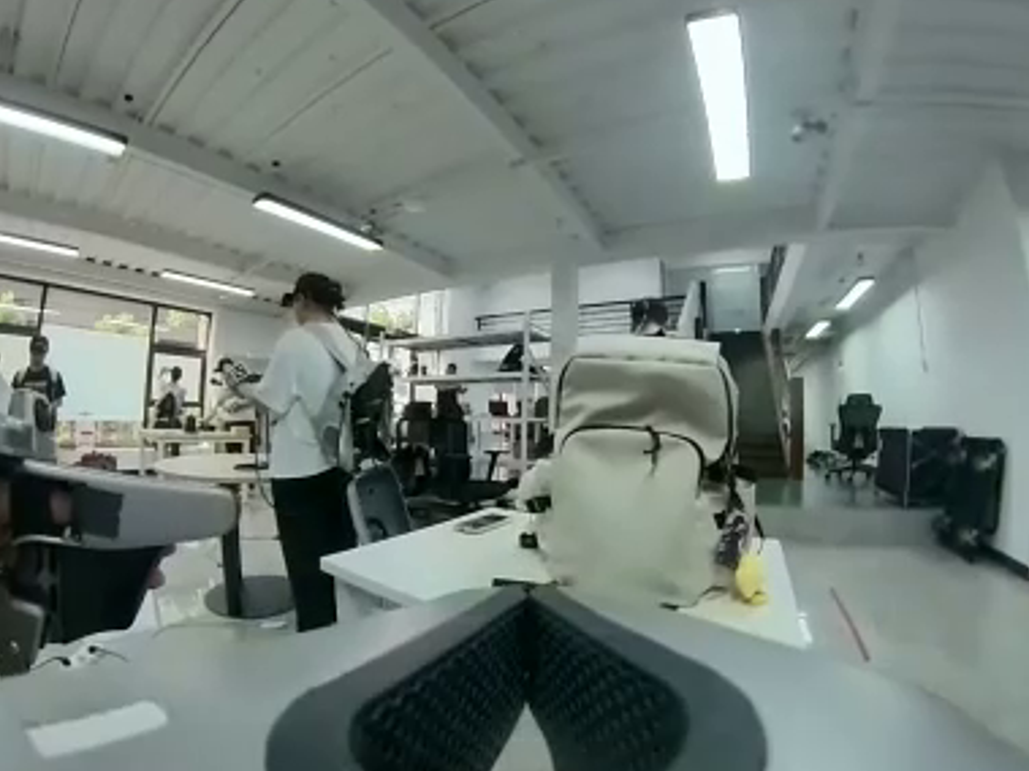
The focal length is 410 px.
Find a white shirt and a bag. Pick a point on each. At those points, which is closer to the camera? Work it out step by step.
White shirt: at (313, 351), depth: about 140.2 cm
Bag: at (647, 411), depth: about 63.9 cm
Compare the depths: 63.9 < 140.2
Closer: bag
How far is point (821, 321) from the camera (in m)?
4.338
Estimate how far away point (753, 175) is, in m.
2.711
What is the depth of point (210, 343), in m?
4.661
